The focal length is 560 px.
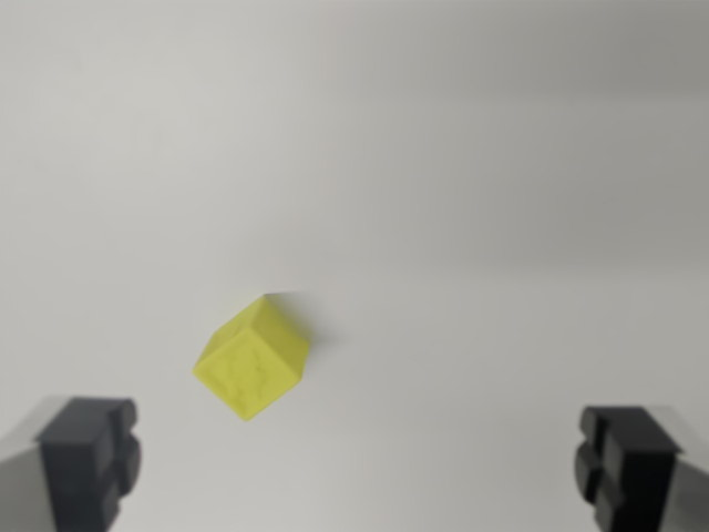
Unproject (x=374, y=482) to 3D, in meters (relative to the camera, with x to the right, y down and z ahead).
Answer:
(0.010, 0.186, 0.488)

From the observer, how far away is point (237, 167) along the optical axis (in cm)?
38.7

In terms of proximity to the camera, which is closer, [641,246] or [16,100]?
[16,100]

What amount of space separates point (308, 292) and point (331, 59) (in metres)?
0.164

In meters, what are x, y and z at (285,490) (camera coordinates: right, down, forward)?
(-0.068, 0.194, 0.492)

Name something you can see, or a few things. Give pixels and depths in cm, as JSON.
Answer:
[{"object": "small yellow plastic cube", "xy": [254, 358], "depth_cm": 38.3}, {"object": "plain white matte worktop", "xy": [465, 166], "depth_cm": 38.4}]

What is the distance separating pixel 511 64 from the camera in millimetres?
360

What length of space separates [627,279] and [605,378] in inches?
3.34

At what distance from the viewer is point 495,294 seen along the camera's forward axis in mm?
419

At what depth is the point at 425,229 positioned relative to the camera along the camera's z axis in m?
0.401

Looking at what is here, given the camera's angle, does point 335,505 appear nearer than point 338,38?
No

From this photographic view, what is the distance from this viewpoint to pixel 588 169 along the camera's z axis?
1.261ft

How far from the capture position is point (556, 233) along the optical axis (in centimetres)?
40.1

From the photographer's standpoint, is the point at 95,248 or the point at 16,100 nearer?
the point at 16,100

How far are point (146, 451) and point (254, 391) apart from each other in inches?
6.02

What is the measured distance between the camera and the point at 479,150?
380mm

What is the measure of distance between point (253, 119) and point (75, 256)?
0.552 feet

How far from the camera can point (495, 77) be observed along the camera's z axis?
36.3 centimetres
